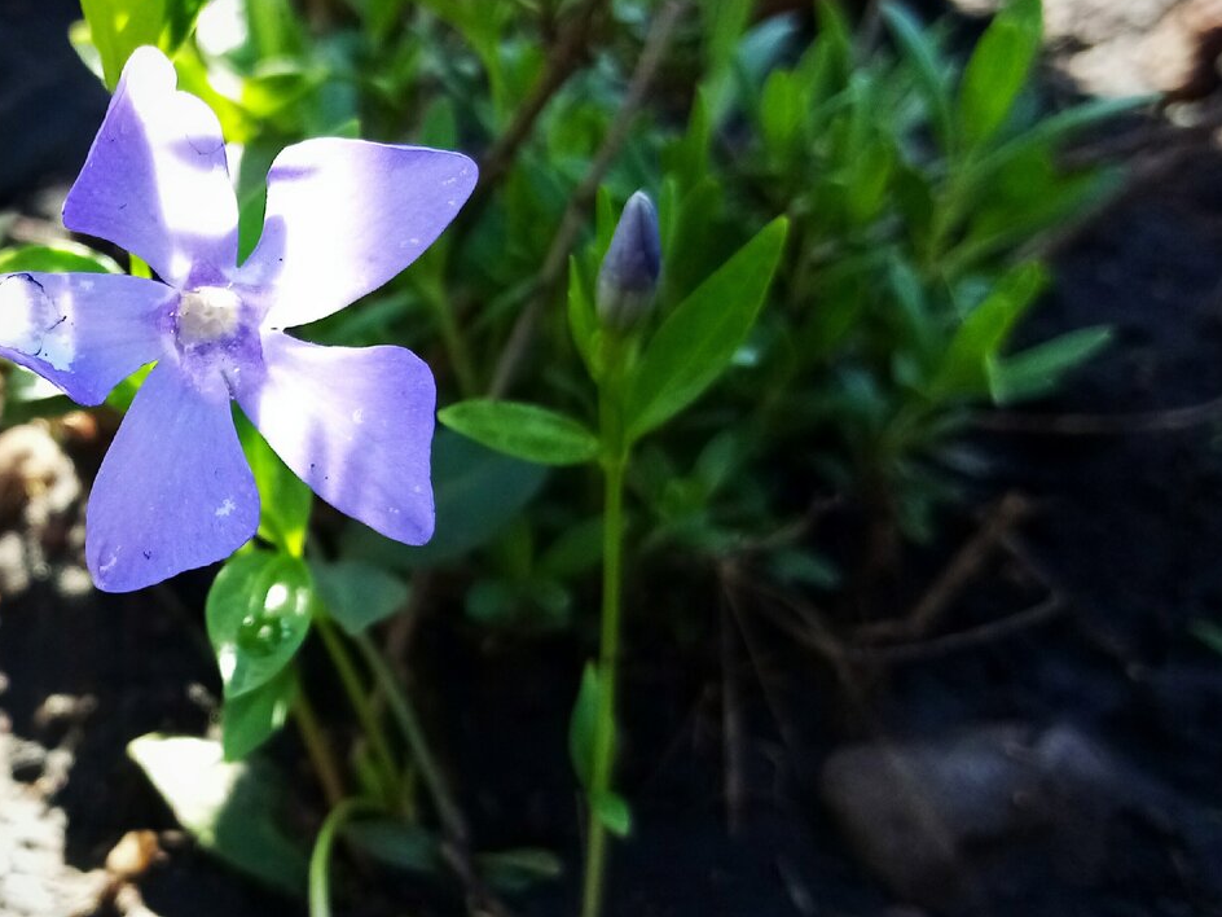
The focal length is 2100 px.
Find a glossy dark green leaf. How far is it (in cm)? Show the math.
Pixel: (702, 334)
Endpoints: (628, 439), (787, 222)
Span in pixels = √((787 - 628)² + (439 - 222)²) = 269 px
Physical span ≈ 1.6 cm
Depth = focal length · physical span / span in pixels = 2100 · 1.6 / 269 = 12.5 cm
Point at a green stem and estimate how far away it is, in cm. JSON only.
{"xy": [605, 714], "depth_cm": 13.4}
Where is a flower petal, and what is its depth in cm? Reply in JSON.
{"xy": [56, 323], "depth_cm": 11.1}
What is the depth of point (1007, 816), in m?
0.153
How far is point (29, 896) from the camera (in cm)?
14.2
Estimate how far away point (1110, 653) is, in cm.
17.1
